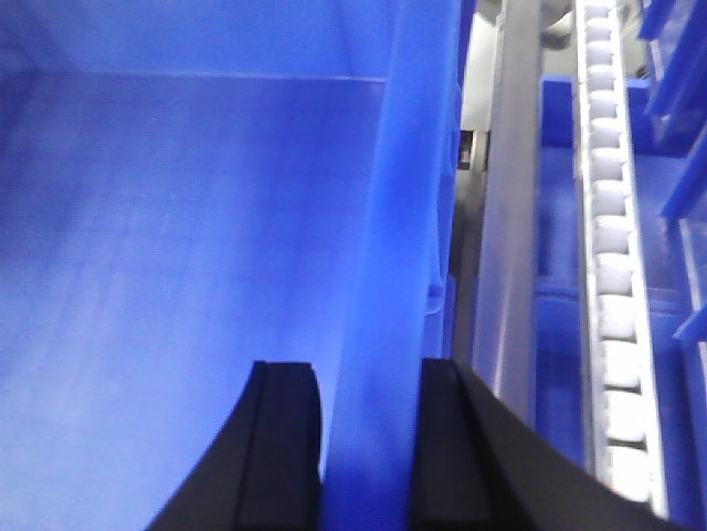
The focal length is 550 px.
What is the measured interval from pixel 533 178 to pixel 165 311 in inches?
10.55

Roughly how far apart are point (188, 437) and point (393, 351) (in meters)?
0.200

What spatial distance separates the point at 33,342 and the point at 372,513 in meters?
0.277

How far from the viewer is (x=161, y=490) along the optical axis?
256 mm

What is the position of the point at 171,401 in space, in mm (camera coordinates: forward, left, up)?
(270, 89, -76)

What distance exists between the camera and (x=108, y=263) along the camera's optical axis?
1.005 ft

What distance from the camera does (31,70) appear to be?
0.378 metres

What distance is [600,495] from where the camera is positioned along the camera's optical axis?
2.67 inches

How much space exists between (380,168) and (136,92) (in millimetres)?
270

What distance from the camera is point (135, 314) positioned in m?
0.287

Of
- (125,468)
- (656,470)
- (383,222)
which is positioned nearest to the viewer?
(383,222)

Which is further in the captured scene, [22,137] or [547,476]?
[22,137]

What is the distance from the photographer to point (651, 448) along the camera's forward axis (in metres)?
0.324

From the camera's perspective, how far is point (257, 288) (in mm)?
287

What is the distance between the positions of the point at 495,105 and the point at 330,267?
22.1cm

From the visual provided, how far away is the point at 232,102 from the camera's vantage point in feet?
1.107

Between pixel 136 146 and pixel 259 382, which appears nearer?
pixel 259 382

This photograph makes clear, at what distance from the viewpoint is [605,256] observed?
1.348 feet

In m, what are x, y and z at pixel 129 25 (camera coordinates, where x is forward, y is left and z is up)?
(0.328, 0.132, 0.132)

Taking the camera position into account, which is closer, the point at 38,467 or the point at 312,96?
the point at 38,467

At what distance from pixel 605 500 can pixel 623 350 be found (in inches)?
13.09

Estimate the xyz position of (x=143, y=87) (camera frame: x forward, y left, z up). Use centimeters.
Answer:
(35.7, 13.5, 10.3)

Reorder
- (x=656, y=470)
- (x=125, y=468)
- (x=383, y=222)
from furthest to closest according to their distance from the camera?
1. (x=656, y=470)
2. (x=125, y=468)
3. (x=383, y=222)
